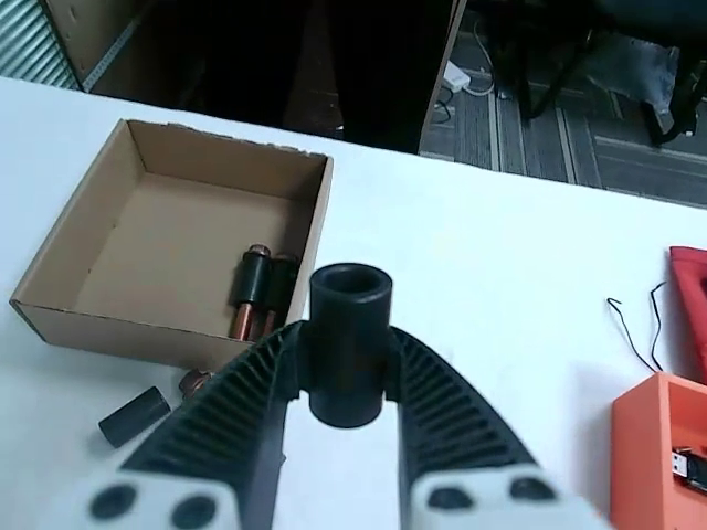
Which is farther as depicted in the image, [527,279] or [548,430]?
[527,279]

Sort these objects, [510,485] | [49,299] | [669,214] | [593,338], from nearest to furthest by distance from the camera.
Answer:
1. [510,485]
2. [49,299]
3. [593,338]
4. [669,214]

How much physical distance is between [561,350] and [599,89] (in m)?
1.53

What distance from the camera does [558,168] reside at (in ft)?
4.46

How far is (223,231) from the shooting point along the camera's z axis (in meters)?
0.36

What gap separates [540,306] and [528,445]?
0.331 feet

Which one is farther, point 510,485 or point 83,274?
point 83,274

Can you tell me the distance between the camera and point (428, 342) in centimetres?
33.0

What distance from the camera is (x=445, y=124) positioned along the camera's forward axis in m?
1.40

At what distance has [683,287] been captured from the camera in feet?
1.20

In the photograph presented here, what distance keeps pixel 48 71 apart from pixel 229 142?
0.78m

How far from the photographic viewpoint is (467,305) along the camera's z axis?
1.149 ft

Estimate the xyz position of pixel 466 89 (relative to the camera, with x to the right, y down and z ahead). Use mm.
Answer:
(313, -531, 1507)

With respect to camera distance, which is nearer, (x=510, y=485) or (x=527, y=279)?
(x=510, y=485)

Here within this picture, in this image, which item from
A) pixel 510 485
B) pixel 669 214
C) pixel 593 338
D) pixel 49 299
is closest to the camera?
pixel 510 485

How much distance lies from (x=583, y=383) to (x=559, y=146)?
4.050ft

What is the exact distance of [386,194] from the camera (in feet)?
1.31

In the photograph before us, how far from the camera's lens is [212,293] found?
329 mm

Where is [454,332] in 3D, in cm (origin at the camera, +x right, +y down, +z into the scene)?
(6.2, 4.6, 33.7)

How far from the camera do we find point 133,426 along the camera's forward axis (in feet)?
0.87

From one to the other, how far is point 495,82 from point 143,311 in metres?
1.48

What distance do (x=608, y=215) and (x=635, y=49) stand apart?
165.0 cm

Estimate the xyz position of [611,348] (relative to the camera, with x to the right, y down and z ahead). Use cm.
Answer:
(17.1, 5.7, 34.5)
